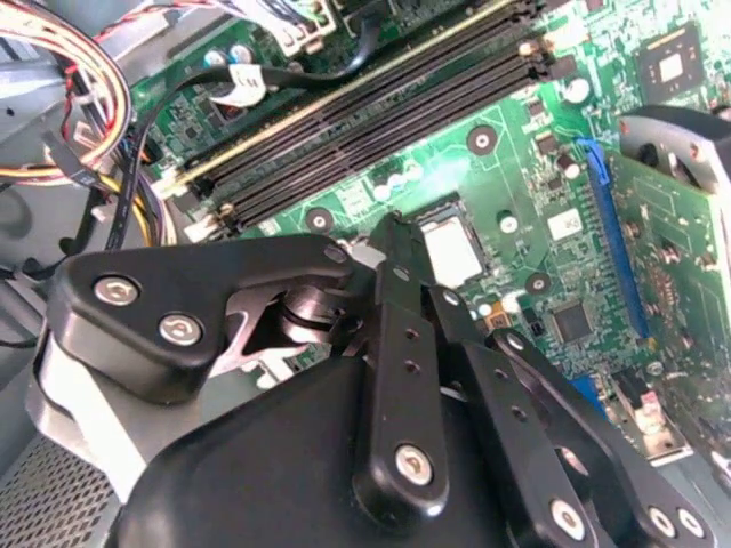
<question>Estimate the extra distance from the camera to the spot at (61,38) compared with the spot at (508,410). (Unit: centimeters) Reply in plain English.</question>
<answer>The depth of the spot at (61,38) minus the depth of the spot at (508,410) comes out to 4.3 cm.</answer>
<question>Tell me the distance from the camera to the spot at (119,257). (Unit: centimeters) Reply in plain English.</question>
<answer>In camera coordinates, the spot at (119,257) has a depth of 7.7 cm.</answer>
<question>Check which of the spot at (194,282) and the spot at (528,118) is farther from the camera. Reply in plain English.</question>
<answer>Given the spot at (194,282) and the spot at (528,118), the farther one from the lens is the spot at (528,118).</answer>
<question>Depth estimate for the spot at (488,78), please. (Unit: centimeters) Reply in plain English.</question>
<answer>Along the camera's viewing axis, the spot at (488,78) is 16.4 cm out.</answer>
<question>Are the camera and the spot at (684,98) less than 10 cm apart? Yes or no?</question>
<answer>No.</answer>
